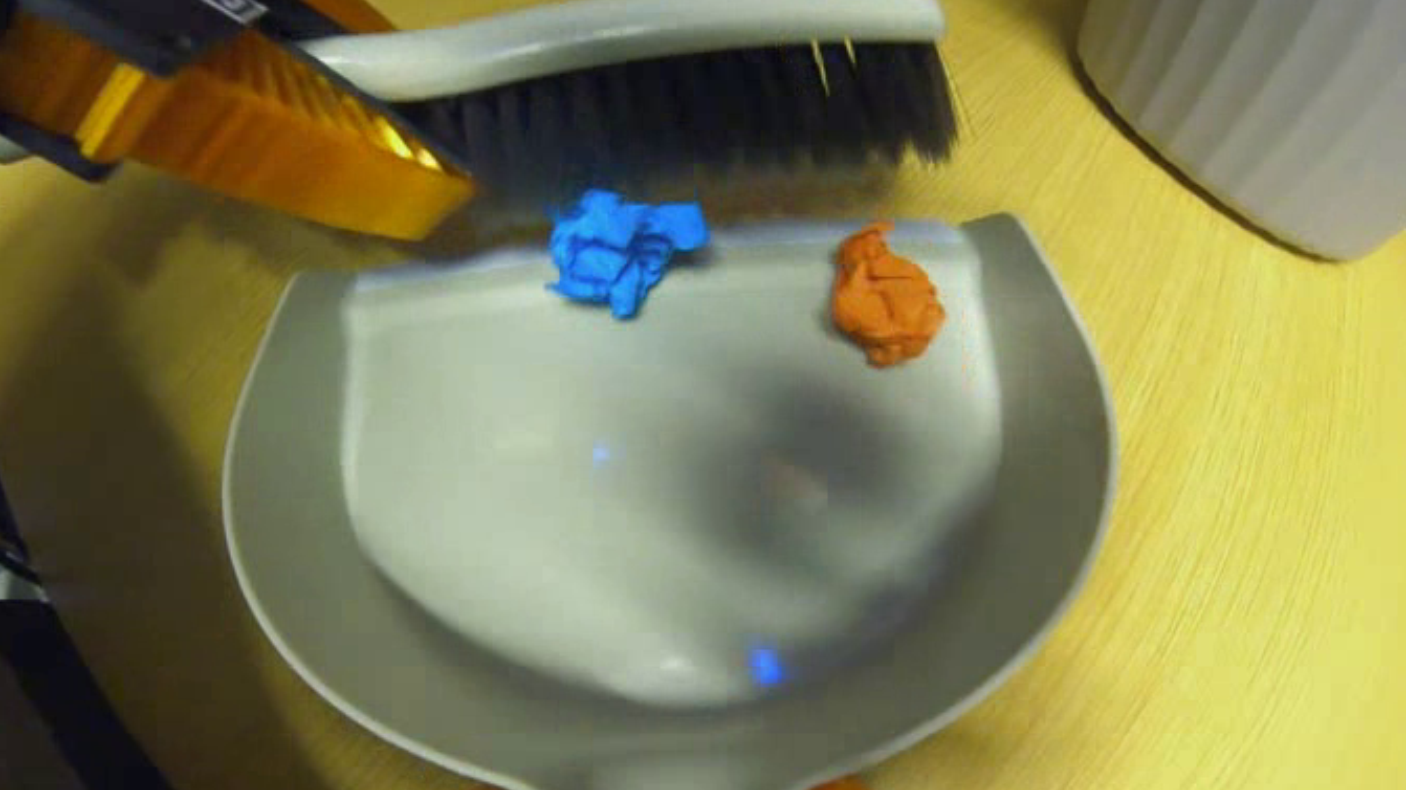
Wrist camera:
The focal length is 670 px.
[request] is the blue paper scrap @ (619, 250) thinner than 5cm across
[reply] Yes
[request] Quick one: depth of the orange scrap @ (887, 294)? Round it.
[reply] 17cm
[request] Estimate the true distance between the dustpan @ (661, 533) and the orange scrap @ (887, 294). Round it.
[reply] 9cm
